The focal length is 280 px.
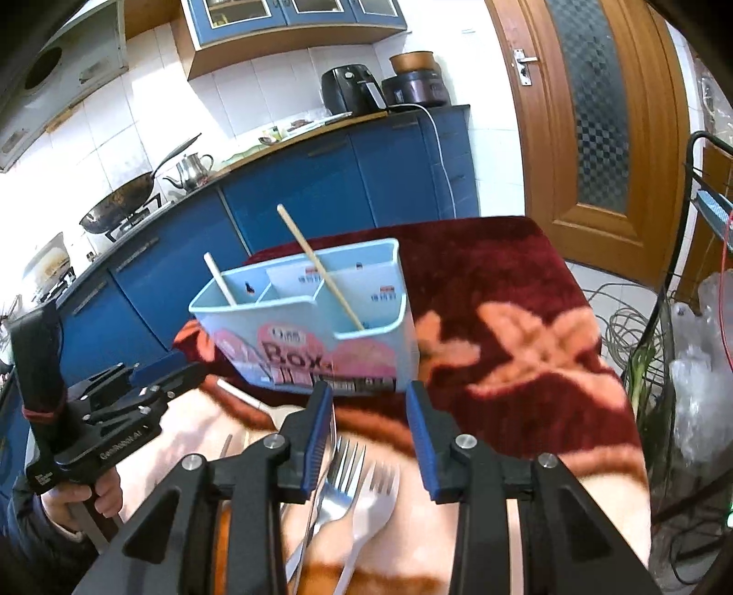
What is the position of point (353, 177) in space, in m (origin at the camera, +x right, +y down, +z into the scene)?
(-0.046, -0.485, 0.886)

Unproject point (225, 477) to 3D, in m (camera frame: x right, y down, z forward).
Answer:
(-0.041, 0.046, 0.064)

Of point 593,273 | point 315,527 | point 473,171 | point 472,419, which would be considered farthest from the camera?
point 473,171

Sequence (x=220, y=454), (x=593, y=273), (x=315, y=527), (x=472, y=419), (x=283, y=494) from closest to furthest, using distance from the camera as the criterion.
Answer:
(x=283, y=494)
(x=315, y=527)
(x=472, y=419)
(x=220, y=454)
(x=593, y=273)

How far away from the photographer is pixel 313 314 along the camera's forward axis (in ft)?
0.593

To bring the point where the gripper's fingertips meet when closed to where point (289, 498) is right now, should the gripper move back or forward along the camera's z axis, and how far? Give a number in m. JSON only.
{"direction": "back", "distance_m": 0.064}

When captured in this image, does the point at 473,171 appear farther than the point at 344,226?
Yes

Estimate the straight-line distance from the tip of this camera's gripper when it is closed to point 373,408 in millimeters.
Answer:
100

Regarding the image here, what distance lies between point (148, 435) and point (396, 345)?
174 mm

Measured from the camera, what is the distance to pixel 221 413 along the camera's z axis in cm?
25.5

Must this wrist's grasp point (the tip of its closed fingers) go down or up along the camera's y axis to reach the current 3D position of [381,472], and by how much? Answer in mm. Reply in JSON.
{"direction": "down", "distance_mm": 73}

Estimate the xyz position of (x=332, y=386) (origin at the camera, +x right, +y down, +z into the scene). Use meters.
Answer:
(-0.030, 0.059, 0.235)

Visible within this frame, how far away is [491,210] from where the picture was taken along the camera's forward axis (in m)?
1.415

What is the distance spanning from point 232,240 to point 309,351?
65.7cm

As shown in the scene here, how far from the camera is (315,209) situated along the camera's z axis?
33.41 inches

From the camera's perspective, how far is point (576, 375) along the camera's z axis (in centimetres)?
18.0

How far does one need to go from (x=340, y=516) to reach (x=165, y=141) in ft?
4.409

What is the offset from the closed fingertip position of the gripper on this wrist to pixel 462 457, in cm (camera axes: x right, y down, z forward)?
(2.6, 0.3, -6.0)

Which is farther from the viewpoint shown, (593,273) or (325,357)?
(593,273)

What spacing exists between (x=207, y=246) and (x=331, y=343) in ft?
2.187

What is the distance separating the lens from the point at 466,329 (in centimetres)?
25.9

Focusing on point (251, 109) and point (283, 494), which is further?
point (251, 109)

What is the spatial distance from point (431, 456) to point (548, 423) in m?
0.148

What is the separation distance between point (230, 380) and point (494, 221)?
44.5 cm

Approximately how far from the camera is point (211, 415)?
10.03 inches

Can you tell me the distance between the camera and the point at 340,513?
0.159 metres

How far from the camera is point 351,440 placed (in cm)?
20.3
